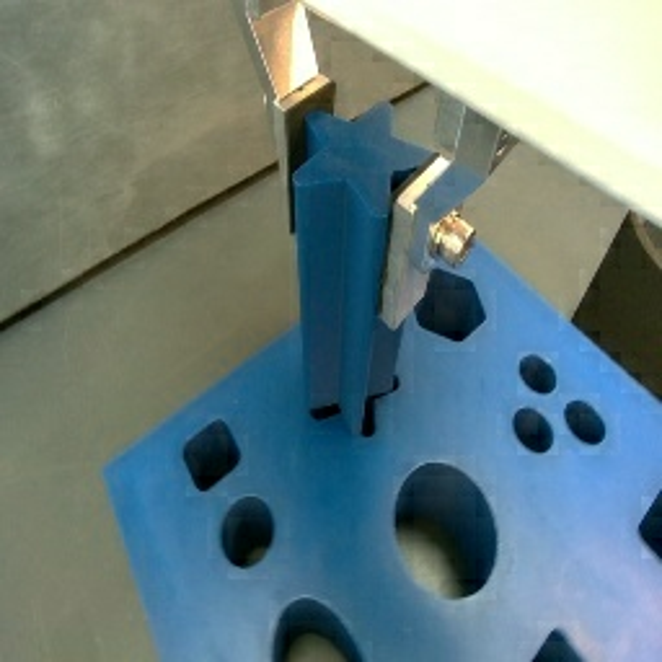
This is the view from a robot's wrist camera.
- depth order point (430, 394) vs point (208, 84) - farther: point (208, 84)
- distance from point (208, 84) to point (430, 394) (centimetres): 27.9
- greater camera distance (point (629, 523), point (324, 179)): point (629, 523)
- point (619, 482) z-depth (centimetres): 17.9
